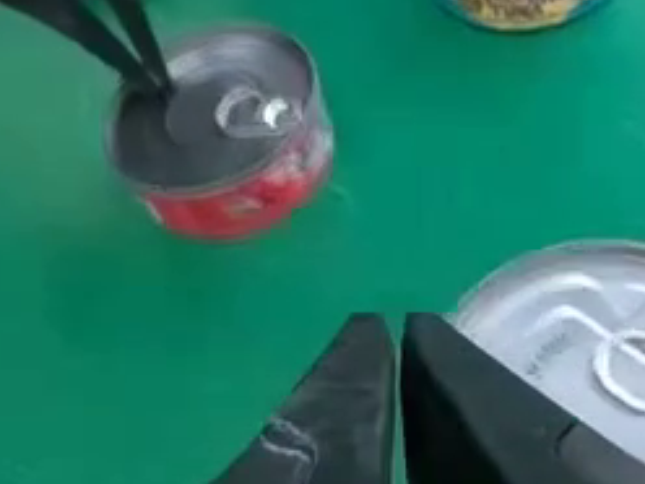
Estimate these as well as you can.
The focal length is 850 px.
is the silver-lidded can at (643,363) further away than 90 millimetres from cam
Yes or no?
yes
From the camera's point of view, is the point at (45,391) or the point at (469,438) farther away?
point at (45,391)
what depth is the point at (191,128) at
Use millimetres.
323
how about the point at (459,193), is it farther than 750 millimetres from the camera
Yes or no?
no
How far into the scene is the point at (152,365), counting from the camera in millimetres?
305
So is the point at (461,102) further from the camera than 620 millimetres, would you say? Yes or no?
no
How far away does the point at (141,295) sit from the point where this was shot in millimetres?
323
